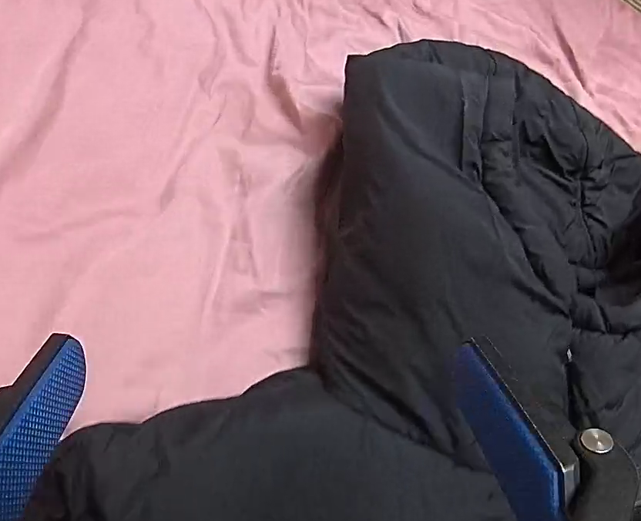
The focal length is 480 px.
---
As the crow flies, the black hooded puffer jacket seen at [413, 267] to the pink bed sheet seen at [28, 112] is 231 millimeters.
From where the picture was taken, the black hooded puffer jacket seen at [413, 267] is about 208 millimeters away.
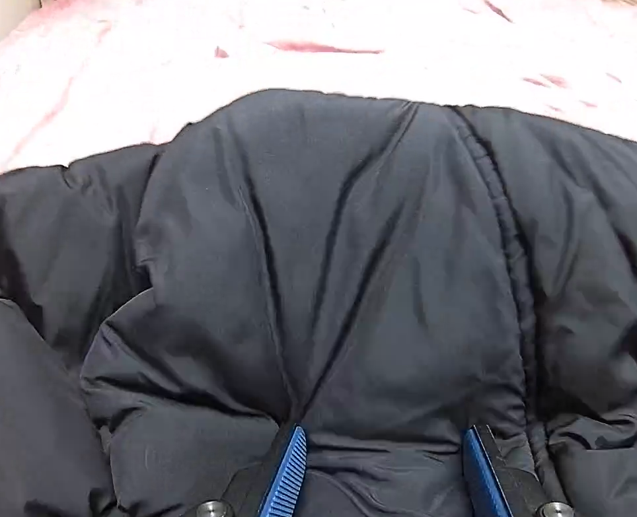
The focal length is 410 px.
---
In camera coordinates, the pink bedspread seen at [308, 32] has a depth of 383 millimeters.
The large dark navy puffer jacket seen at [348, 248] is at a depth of 118 millimeters.
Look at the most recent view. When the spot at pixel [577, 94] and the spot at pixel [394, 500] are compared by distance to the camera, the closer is the spot at pixel [394, 500].
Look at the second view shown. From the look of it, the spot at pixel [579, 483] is 90 millimeters from the camera.
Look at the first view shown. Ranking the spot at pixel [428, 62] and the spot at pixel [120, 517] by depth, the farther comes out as the spot at pixel [428, 62].
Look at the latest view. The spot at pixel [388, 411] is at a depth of 104 millimeters.
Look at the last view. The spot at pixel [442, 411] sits 104 millimeters from the camera.
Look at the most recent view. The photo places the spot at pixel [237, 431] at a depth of 105 millimeters.
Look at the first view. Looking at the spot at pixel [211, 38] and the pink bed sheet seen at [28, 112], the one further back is the spot at pixel [211, 38].
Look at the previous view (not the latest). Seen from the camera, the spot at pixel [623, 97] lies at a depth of 552 millimeters.
